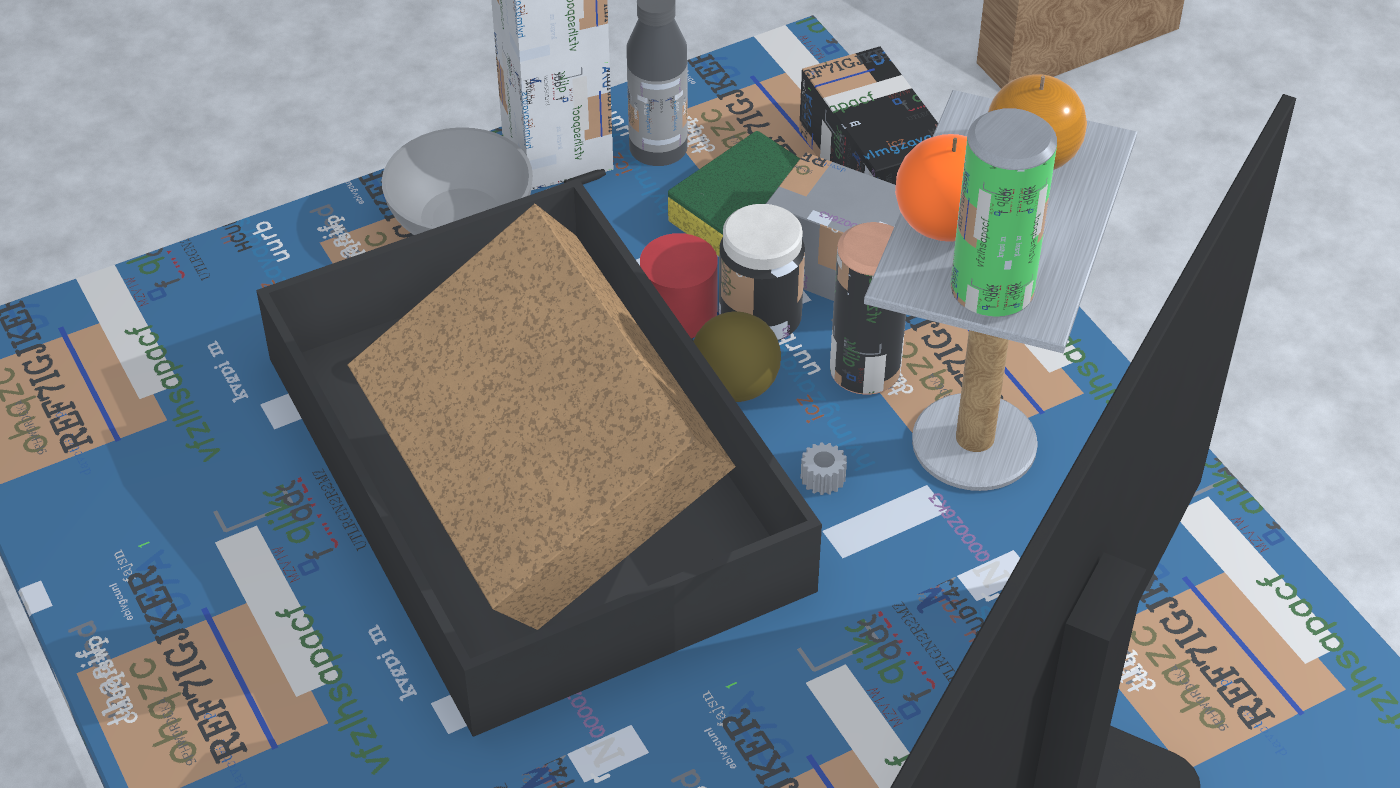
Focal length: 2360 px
The camera's distance to the can at x=1002, y=211 comes out to 141 cm.
From the camera's viewpoint, the farther of the surface at x=1182, y=537 and the surface at x=28, y=709 is the surface at x=28, y=709.
In camera coordinates, the cylinder at x=684, y=277 has a depth of 176 cm.
Relative to the camera, the surface at x=877, y=155 sits at a depth of 183 cm.
From the look of it, the ball at x=740, y=353 is 170 cm from the camera.
